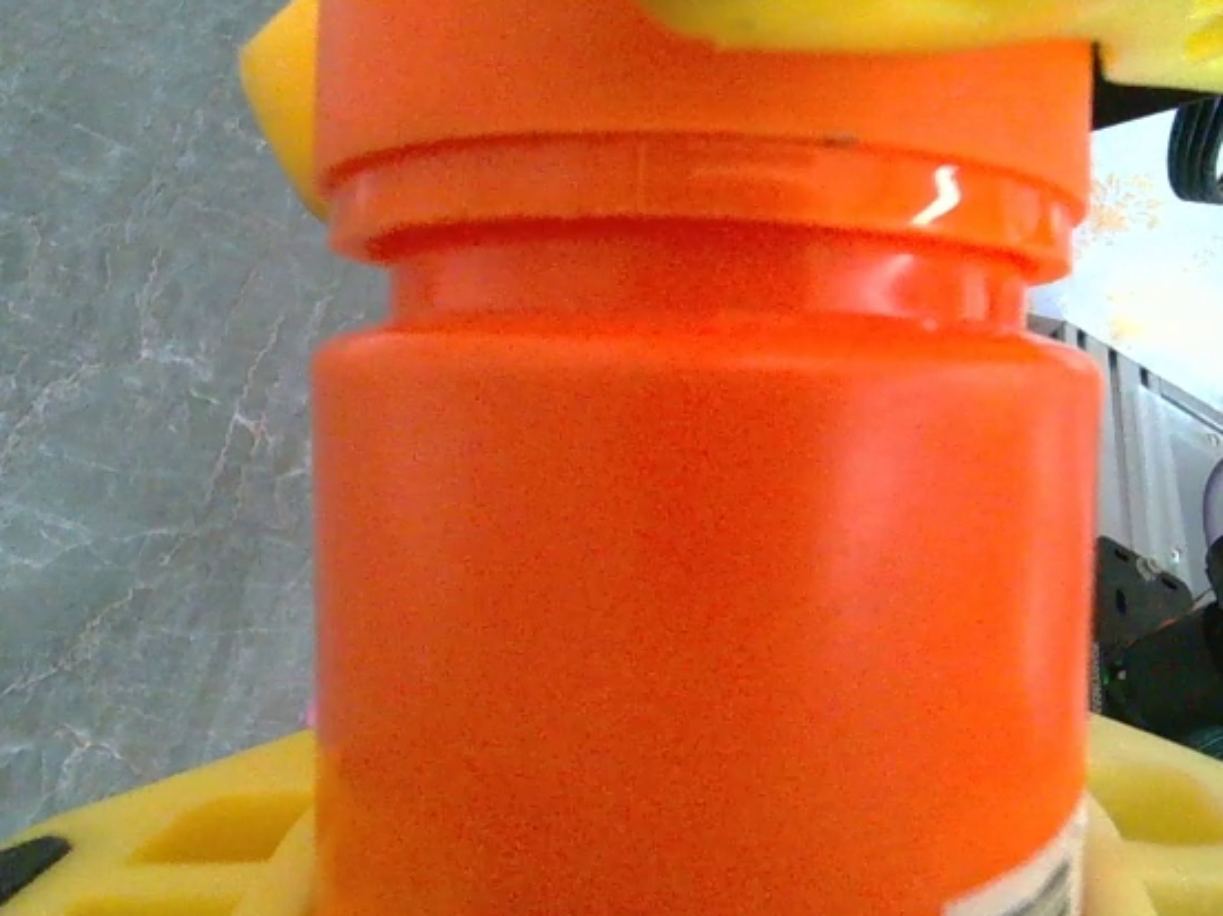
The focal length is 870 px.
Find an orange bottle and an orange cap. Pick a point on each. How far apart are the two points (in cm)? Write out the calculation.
Orange bottle: at (708, 459), depth: about 4.6 cm
Orange cap: at (496, 85), depth: about 4.9 cm
Offset in the image plane: about 2.4 cm
Depth offset = 4.9 - 4.6 = 0.3 cm
Straight-line distance = sqrt(offset in the image plane^2 + depth offset^2) = sqrt(2.4^2 + 0.3^2) = 2.4 cm
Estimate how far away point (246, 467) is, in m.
0.326
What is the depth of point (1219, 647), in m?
0.398
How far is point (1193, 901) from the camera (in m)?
0.054
